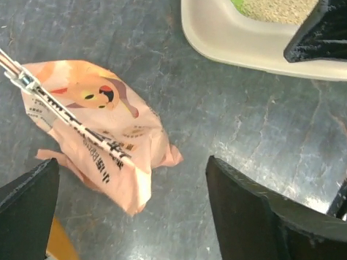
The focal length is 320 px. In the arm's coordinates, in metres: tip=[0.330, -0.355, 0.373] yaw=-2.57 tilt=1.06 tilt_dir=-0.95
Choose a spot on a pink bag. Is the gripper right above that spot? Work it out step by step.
Pink bag: pixel (95, 125)
Where the gripper would land: (150, 175)
Error right in the image ≈ -0.069 m
Error up in the image ≈ 0.063 m
Image right, in the arm's axes = (cos(yaw), sin(yaw)) = (cos(-2.57), sin(-2.57)) = (-0.841, -0.541)
Image up, in the arm's axes = (-sin(yaw), cos(yaw)) = (0.541, -0.841)
Move = error right · image right + error up · image up = -0.069 · (-0.841, -0.541) + 0.063 · (0.541, -0.841) = (0.092, -0.016) m
Target = tip + move = (0.330, -0.355) + (0.092, -0.016) = (0.422, -0.371) m
Length of the move = √(0.092² + (-0.016)²) = 0.093 m
Lined up (within 0.02 m)? 0.093 ≥ 0.02, so no
